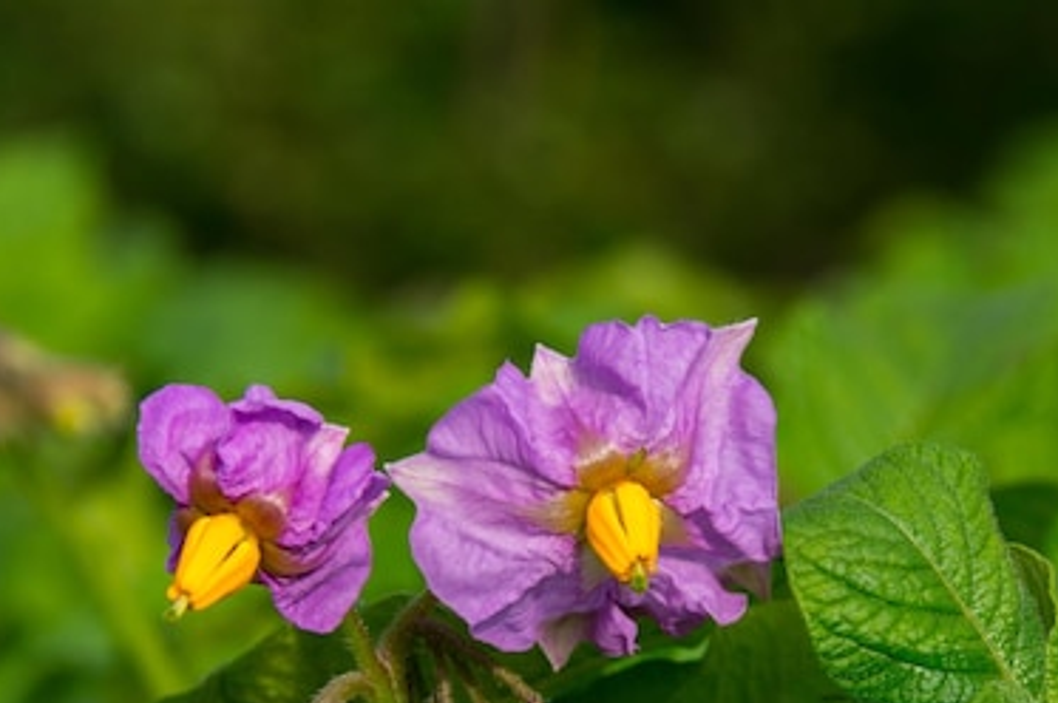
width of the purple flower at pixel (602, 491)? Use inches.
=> 1.2 in
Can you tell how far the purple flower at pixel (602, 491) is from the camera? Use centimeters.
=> 32.3 cm
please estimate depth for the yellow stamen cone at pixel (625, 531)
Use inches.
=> 12.5 in
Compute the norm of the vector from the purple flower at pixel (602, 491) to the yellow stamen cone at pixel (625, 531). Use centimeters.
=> 0.6 cm
